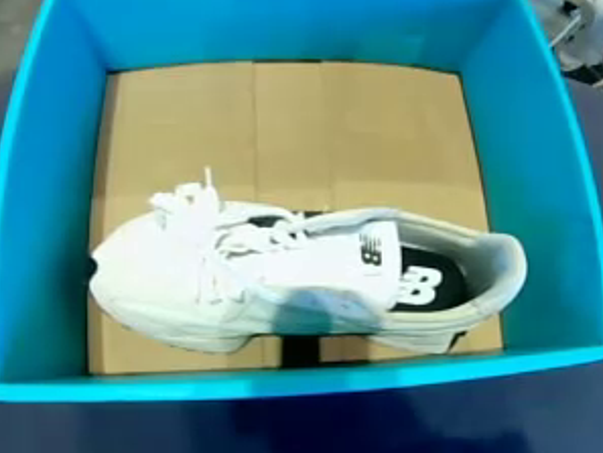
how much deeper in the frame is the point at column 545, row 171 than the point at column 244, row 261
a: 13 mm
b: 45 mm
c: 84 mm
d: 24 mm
b

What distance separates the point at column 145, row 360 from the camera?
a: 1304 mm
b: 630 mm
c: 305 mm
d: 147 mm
c

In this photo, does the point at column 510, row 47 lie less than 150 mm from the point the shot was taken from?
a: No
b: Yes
a

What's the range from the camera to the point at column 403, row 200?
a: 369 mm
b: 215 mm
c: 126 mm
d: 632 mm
a

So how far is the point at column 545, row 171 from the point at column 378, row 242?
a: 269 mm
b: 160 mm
b

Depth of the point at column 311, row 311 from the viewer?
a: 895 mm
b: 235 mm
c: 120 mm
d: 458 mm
b

